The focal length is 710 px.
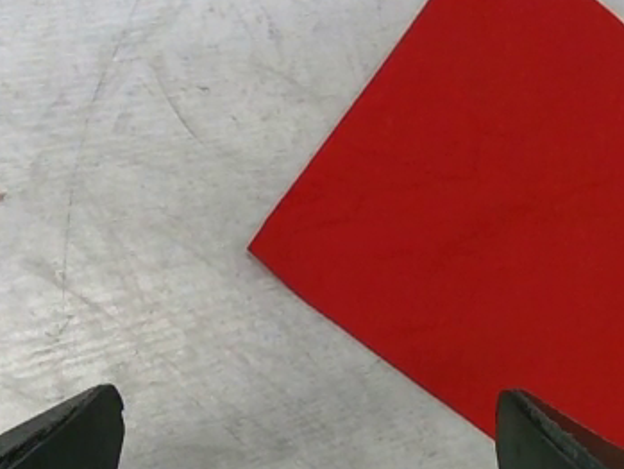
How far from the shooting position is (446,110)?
31.0 cm

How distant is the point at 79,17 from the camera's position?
11.27 inches

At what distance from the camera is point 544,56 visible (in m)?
0.327

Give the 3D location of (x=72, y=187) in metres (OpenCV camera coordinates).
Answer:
(-0.090, -0.017, 0.270)

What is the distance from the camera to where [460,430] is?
0.281 meters

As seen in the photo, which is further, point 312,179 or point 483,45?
point 483,45

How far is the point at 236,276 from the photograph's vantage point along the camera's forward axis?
0.276 m

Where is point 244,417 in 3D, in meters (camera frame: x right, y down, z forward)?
(-0.026, 0.070, 0.264)

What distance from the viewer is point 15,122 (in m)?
0.272

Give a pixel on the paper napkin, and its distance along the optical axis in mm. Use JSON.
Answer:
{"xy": [535, 188], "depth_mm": 311}

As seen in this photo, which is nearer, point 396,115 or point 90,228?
point 90,228

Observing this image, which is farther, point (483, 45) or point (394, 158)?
point (483, 45)

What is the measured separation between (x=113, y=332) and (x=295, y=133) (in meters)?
0.107

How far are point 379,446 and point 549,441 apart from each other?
171mm

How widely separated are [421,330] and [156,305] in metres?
0.106

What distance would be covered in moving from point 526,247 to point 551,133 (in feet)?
0.180

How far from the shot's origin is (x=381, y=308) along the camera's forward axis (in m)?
0.284

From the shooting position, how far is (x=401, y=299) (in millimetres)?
287
